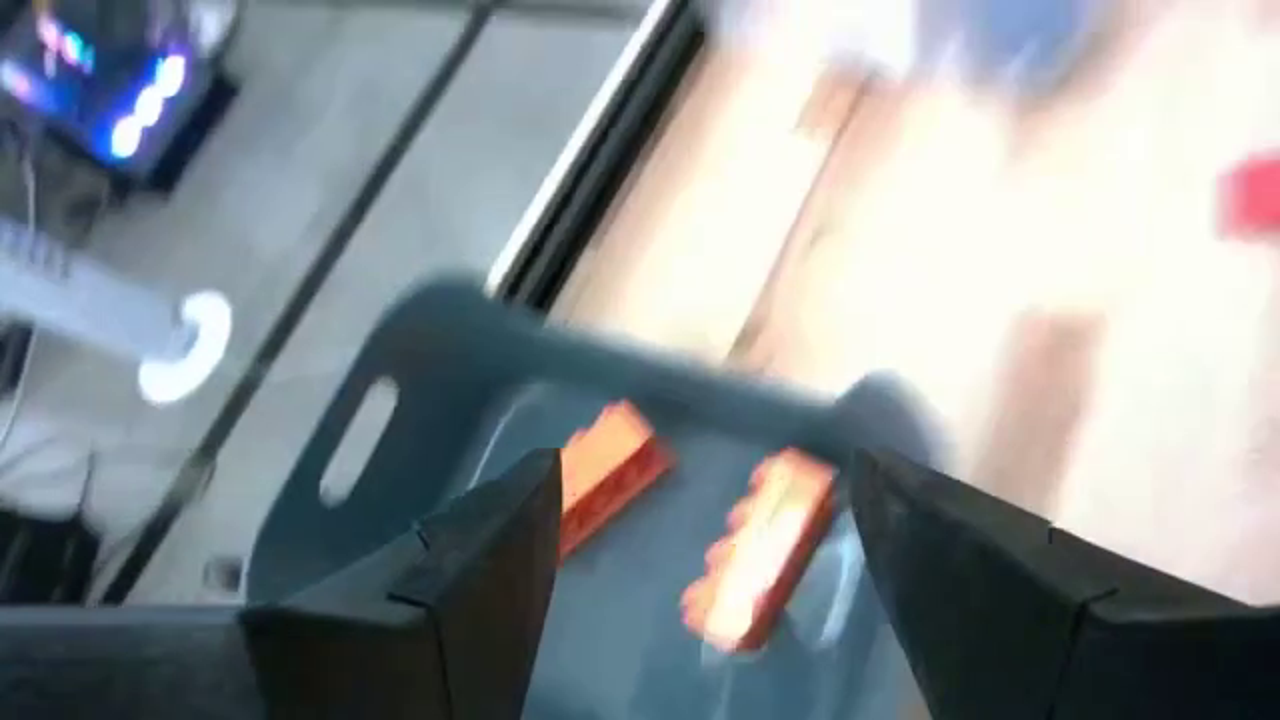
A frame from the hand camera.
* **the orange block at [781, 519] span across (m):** 0.03
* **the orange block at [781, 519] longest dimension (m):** 0.07
